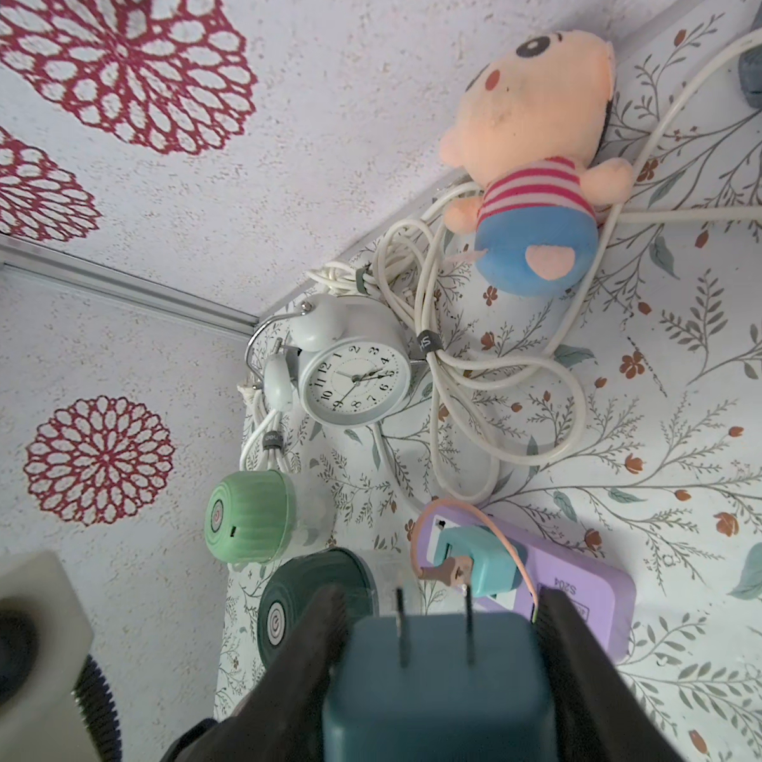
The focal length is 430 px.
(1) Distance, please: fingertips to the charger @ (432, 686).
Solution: 1.7 centimeters
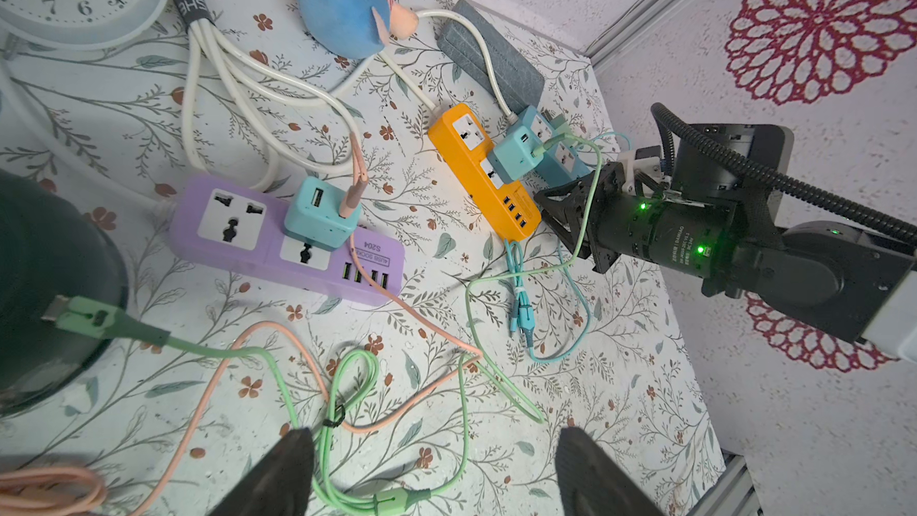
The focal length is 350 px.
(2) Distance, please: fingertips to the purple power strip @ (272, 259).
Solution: 18.3 centimeters
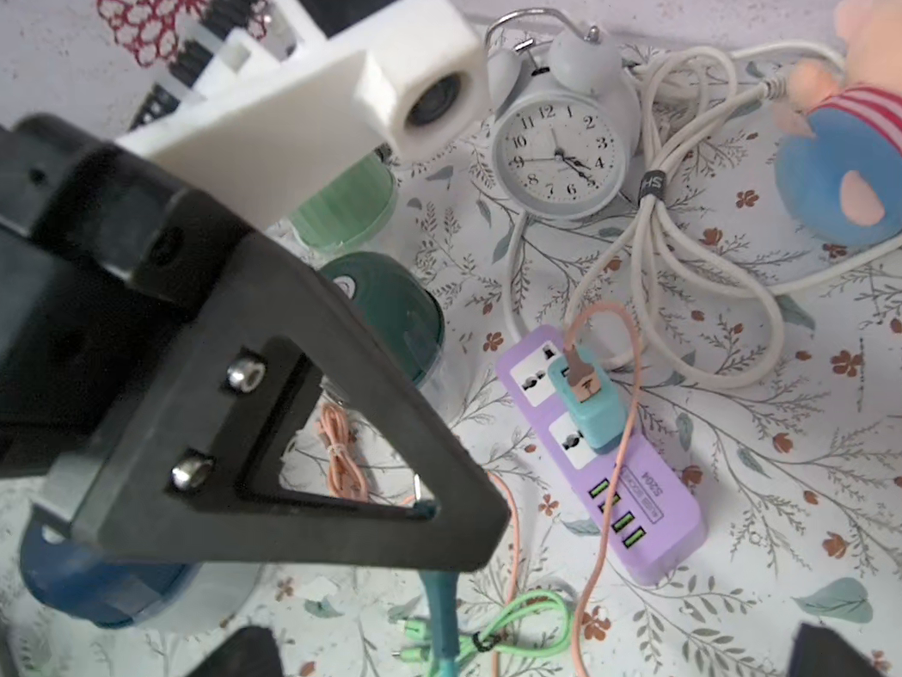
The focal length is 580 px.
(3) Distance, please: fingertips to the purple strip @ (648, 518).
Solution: 21.8 centimeters
